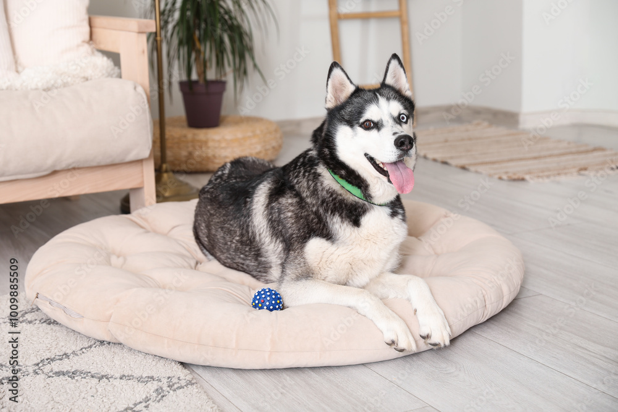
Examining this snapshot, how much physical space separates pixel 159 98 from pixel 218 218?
134 centimetres

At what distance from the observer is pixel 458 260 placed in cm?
209

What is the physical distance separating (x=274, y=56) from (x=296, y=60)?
0.25 meters

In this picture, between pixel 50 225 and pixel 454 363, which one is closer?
pixel 454 363

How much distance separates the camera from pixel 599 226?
2.82 meters

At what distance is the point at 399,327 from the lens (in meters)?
1.60

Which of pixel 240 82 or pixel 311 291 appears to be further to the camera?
pixel 240 82

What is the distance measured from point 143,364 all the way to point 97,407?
219 millimetres

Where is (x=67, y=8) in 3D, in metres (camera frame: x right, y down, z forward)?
(-1.20, -0.98, 2.83)

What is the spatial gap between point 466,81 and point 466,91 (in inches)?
4.1

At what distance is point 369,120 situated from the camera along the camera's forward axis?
178 cm

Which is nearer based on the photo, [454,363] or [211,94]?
[454,363]

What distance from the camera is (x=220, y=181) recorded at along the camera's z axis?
92.0 inches

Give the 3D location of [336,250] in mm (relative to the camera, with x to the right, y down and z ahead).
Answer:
(86, 140, 1788)

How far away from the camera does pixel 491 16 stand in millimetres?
5387

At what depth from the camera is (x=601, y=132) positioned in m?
4.96

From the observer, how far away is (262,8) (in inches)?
190

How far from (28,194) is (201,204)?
2.46 feet

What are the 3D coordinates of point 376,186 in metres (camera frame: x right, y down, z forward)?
(0.21, -0.06, 1.82)

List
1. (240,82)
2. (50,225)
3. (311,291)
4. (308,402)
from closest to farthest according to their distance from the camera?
(308,402) < (311,291) < (50,225) < (240,82)

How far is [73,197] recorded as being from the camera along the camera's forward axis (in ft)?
10.9

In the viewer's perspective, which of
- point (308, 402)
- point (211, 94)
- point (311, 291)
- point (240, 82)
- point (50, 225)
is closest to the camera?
point (308, 402)

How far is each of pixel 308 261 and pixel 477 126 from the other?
3990mm
